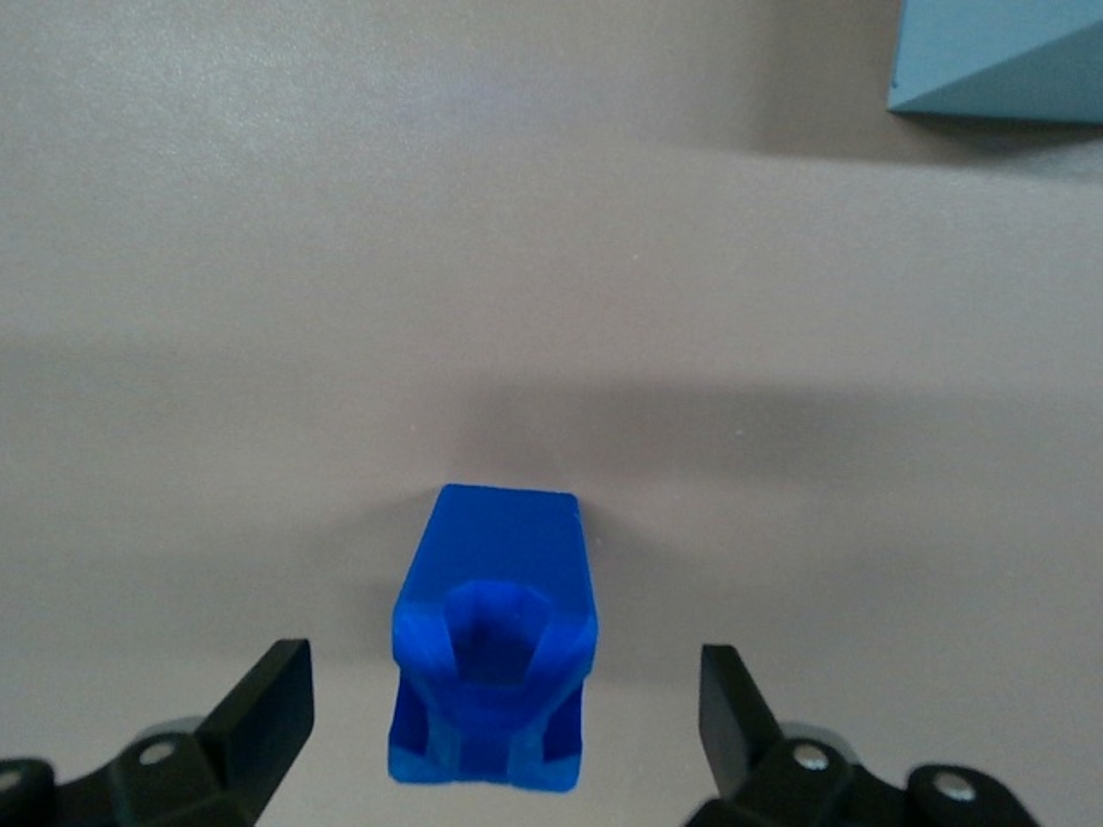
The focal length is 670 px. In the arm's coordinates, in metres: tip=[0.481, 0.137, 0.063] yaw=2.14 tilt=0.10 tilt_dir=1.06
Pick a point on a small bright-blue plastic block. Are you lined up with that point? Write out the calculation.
Small bright-blue plastic block: pixel (495, 615)
Where the gripper would land: (517, 642)
Gap right in the picture ≈ -0.005 m
Gap up in the picture ≈ 0.005 m
Picture right, in the arm's axes = (cos(yaw), sin(yaw)) = (cos(2.14), sin(2.14)) = (-0.539, 0.842)
Picture up, in the arm's axes = (-sin(yaw), cos(yaw)) = (-0.842, -0.539)
Move = gap right × picture right + gap up × picture up = -0.005 × (-0.539, 0.842) + 0.005 × (-0.842, -0.539) = (-0.002, -0.007) m
Goal = tip + move = (0.481, 0.137) + (-0.002, -0.007) = (0.479, 0.130) m
Length of the move = √((-0.002)² + (-0.007)²) = 0.007 m
Lined up (within 0.02 m)? 0.007 < 0.02, so yes
